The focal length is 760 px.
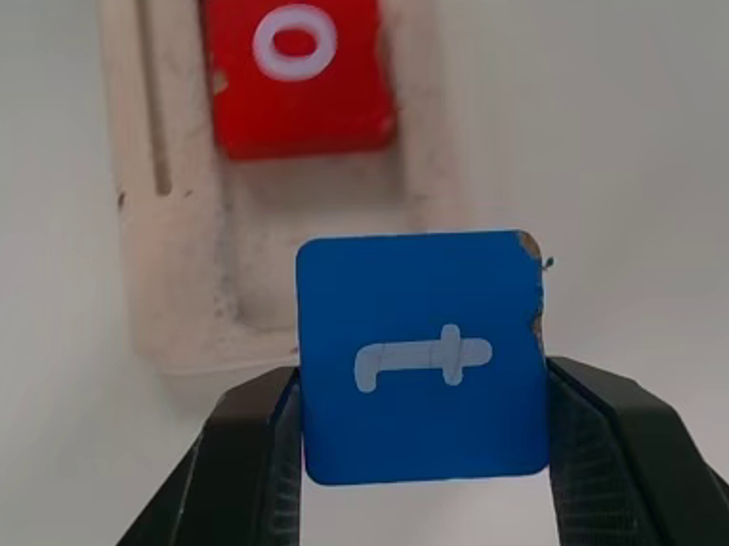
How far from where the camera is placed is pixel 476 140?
144 mm

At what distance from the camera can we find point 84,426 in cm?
13.5

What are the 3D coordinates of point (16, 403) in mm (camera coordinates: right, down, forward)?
(-63, 24, 136)

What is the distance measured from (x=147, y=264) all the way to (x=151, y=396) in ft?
0.077

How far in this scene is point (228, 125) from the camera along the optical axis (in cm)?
13.6

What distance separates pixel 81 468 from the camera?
0.134m

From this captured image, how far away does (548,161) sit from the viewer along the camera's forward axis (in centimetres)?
14.4

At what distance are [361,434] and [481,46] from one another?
0.086 m

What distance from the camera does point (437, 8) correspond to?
14.7 cm

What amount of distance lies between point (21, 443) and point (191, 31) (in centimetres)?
8.2

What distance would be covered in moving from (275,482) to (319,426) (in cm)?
2.1

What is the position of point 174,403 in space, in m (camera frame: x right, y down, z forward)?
(-0.034, 0.023, 0.134)

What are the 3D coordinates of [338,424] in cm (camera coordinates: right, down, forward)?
(-0.3, 1.9, 9.3)

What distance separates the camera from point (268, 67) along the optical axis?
13.8 centimetres

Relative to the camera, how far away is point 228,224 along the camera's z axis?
0.138m

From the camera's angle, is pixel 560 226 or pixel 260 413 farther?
pixel 560 226

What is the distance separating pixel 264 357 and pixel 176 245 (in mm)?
26

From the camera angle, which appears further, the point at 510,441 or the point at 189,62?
the point at 189,62

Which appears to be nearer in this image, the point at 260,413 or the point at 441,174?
the point at 260,413

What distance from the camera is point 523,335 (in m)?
0.094

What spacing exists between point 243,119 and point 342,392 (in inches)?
2.48
